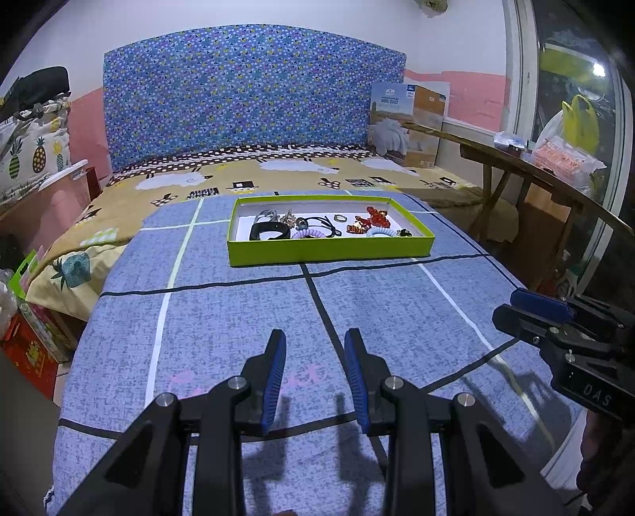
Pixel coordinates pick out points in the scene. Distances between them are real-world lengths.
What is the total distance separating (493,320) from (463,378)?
72 mm

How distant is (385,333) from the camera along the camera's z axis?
0.705 feet

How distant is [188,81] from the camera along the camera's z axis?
908 mm

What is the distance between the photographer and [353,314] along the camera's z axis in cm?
23.0

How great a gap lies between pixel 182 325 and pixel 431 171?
57.52 inches

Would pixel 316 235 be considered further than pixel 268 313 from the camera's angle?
Yes

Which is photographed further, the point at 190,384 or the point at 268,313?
the point at 268,313

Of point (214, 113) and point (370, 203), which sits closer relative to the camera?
point (370, 203)

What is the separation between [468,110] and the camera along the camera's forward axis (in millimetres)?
1026

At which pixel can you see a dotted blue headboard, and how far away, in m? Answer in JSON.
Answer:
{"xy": [254, 90], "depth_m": 1.086}

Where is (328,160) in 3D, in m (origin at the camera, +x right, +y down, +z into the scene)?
(0.075, -0.581, 1.174)

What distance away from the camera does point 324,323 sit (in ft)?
0.719

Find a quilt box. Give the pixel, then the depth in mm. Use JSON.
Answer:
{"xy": [395, 103], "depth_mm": 1122}

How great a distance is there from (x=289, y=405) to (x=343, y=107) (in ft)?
5.448

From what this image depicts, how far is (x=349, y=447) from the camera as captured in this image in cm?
12.7

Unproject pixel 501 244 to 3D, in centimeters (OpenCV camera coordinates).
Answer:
(93.2, -14.3, 94.8)

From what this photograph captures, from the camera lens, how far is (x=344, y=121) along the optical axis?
1.382 metres

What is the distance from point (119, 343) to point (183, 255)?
154 millimetres

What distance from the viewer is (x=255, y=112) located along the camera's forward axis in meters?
1.175

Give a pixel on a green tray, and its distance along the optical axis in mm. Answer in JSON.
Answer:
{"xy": [330, 252], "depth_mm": 290}

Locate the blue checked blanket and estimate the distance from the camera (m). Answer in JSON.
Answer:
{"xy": [246, 317], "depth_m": 0.219}
